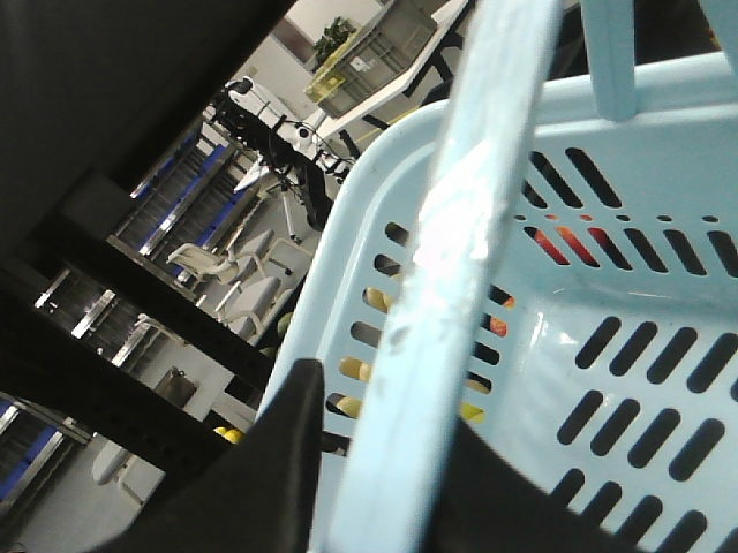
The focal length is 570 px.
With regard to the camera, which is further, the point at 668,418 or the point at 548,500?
the point at 668,418

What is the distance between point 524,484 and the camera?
75mm

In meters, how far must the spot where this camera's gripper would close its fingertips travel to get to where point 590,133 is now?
0.141

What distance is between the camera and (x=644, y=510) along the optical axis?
0.255 m

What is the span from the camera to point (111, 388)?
2.200 feet

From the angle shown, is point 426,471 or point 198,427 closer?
point 426,471

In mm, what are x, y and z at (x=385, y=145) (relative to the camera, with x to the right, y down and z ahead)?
(13, -47, 252)

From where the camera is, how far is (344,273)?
0.831 feet

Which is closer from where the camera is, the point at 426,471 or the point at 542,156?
the point at 426,471

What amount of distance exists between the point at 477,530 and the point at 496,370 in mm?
264

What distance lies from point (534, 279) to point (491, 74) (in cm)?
25.6

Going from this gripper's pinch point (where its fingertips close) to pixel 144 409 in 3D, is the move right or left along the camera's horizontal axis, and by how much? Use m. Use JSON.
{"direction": "left", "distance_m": 0.251}

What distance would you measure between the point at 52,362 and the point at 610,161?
2.042 feet

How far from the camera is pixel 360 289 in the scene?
0.253 meters

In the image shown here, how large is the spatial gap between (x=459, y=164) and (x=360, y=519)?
0.168 ft

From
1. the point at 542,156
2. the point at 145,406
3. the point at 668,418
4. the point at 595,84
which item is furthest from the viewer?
the point at 145,406

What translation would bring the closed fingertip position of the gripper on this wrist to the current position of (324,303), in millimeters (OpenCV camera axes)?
(-14, -8, 126)

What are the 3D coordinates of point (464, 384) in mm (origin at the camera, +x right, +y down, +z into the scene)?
(15, 19, 81)

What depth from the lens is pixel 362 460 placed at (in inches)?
3.09

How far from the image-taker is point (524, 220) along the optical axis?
0.290m

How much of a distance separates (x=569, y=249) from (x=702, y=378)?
3.27 inches

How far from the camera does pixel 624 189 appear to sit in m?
0.230

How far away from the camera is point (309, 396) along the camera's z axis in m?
0.098

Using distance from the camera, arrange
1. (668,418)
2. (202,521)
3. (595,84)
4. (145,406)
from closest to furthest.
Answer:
(202,521) → (595,84) → (668,418) → (145,406)

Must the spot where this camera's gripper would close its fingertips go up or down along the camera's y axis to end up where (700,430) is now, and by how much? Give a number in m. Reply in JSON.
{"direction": "down", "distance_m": 0.049}

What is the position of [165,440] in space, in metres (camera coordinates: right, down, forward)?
(-0.224, 0.223, 0.678)
